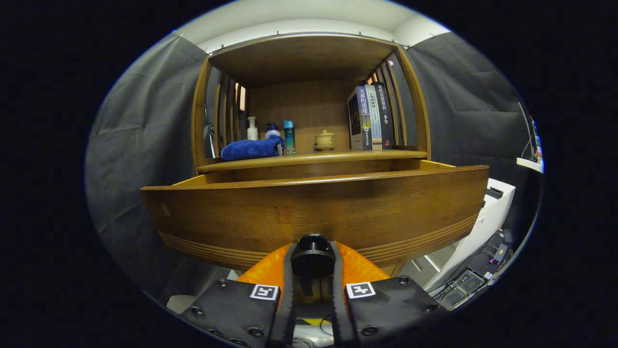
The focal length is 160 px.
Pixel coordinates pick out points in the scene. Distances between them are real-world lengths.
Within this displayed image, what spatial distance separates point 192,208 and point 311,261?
13.9cm

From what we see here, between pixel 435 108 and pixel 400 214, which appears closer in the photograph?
pixel 400 214

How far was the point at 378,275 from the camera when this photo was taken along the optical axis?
0.07 m

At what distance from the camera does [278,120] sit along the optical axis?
0.67 meters

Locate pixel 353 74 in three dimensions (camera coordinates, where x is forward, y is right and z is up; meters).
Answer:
(0.533, 0.177, 0.519)

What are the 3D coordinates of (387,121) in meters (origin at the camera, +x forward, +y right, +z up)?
(0.460, 0.254, 0.213)

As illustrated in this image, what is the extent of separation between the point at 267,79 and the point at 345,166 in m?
0.57

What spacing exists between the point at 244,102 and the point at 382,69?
2.009ft

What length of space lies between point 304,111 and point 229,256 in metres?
0.69

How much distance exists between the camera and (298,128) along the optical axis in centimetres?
67.7

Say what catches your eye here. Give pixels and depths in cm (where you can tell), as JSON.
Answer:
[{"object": "round knob", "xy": [312, 256], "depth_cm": 9.5}, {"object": "desk", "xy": [313, 157]}, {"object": "cabinet", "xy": [309, 63], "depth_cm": 43.4}]

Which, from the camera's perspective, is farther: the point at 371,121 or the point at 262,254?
the point at 371,121

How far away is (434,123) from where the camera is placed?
958 mm

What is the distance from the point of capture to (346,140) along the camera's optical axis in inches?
26.87

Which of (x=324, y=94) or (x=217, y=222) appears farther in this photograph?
(x=324, y=94)

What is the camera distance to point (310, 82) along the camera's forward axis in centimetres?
61.1

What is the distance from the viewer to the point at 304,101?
0.64 meters

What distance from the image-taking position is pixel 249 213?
13.0 cm
